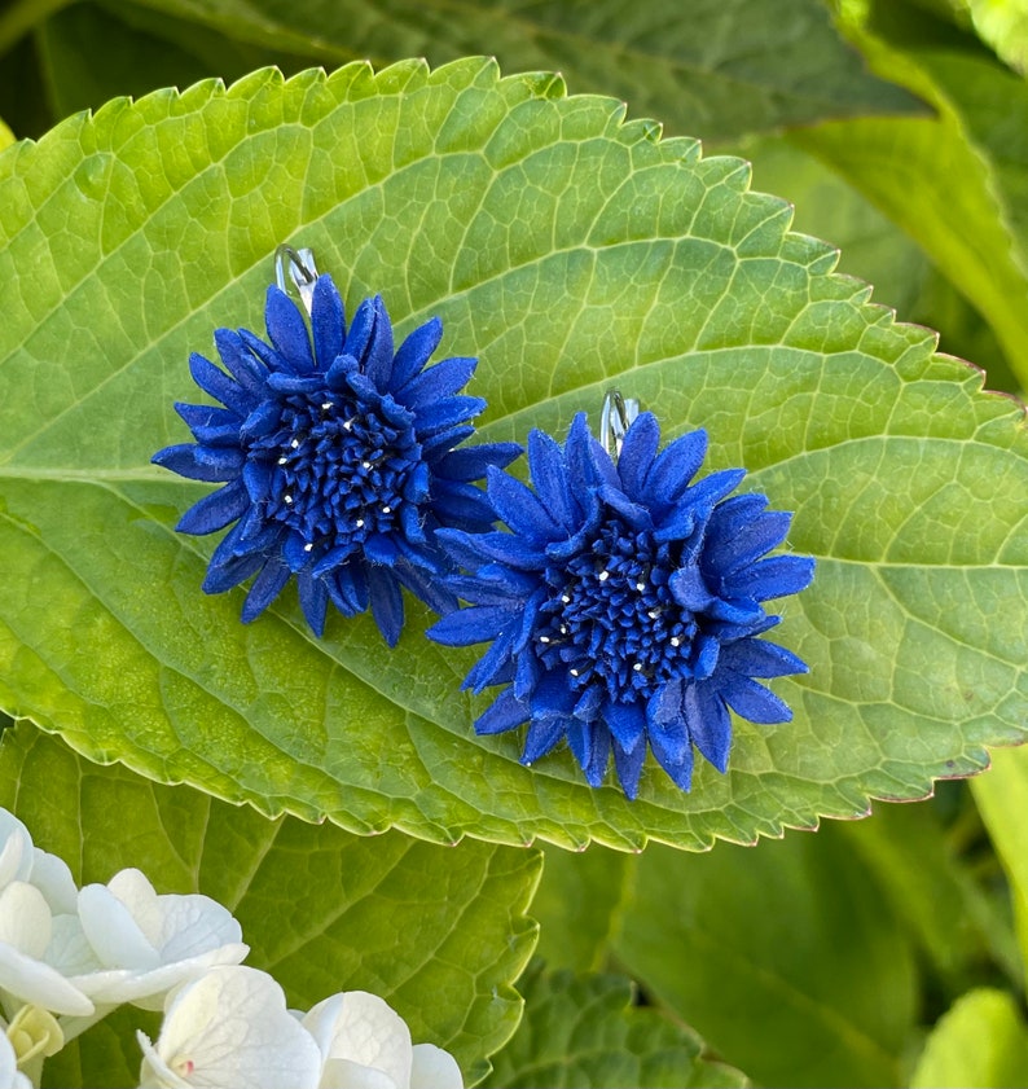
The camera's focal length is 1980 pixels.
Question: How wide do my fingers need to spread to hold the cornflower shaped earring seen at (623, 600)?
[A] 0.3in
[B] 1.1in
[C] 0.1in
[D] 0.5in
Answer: [B]

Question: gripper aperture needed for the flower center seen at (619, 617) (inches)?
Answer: 0.5in

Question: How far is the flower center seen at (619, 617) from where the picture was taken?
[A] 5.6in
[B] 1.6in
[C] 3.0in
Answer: [A]

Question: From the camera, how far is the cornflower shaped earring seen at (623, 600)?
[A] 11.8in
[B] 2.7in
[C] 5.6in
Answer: [C]

